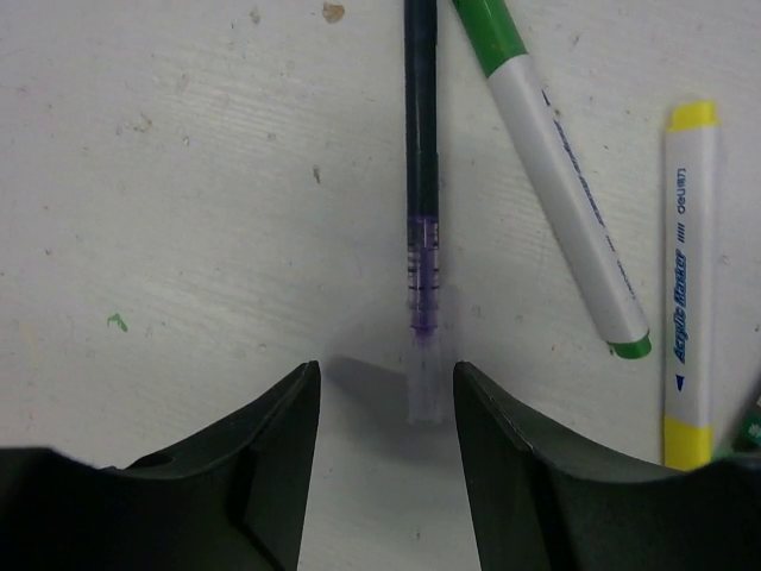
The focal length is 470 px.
Operator: By how much should the gripper move forward to bring its tips level with the yellow highlighter at [693, 130] (centimeters)? Just the number.
Robot: 3.1
Operator: Looking at the image, is the yellow highlighter at [693, 130] situated on the gripper's left or right?
Robot: right
